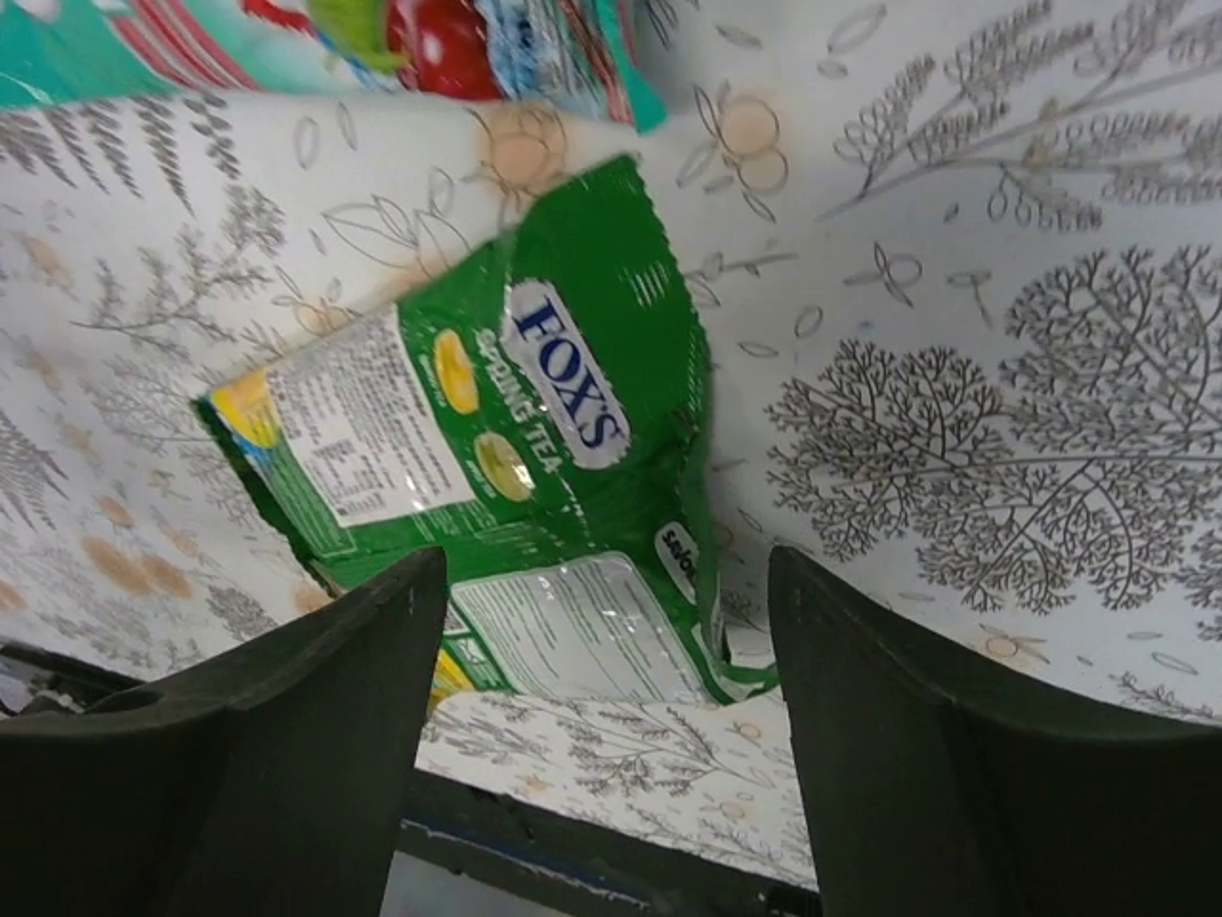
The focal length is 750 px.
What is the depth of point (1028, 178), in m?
0.115
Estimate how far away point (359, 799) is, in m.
0.098
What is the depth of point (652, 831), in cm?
31.2
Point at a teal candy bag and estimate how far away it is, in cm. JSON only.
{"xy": [562, 52], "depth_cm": 11.6}
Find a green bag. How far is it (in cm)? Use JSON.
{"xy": [510, 419], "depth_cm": 16.1}
